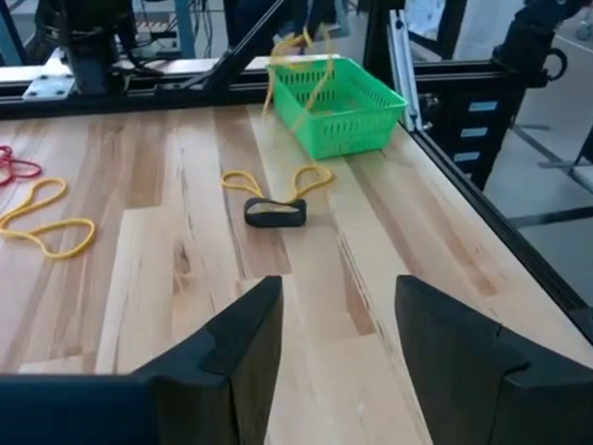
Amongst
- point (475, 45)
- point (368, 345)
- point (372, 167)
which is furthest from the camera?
point (475, 45)

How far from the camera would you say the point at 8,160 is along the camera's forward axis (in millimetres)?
413

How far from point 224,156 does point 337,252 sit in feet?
0.596

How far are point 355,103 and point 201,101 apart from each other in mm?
196

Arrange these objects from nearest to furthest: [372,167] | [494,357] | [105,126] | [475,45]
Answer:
[494,357], [372,167], [105,126], [475,45]

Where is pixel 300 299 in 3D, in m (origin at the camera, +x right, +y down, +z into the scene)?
(0.003, 0.055, 0.285)

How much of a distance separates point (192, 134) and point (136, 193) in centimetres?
11.9

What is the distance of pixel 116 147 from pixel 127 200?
0.336 feet

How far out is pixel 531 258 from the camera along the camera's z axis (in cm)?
31.9

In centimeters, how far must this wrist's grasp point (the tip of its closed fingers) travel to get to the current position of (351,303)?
18.1

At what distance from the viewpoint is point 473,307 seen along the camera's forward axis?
11.12 inches

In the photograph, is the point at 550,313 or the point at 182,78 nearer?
the point at 550,313

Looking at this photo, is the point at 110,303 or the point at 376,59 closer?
the point at 110,303

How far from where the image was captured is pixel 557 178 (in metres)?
1.944

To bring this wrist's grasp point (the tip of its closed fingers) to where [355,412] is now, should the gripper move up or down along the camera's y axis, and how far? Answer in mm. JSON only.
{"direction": "down", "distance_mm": 87}

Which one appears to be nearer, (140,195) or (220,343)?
(220,343)

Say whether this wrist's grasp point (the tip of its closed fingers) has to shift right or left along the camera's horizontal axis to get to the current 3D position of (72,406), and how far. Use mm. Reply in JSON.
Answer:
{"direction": "left", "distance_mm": 33}

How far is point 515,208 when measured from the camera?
5.728 feet

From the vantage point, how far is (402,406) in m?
0.227

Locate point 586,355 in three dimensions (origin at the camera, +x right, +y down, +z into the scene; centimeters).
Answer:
(18.9, 8.7, 25.2)

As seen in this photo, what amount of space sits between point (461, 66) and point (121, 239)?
0.545 m

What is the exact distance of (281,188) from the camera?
388mm

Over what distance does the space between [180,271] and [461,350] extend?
26.2cm

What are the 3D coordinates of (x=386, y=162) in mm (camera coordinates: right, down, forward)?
(97, -64, 429)

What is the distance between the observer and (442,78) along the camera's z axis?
572mm

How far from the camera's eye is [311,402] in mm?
228

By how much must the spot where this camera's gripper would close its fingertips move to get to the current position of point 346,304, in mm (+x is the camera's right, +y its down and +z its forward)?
(22, 38, 174)
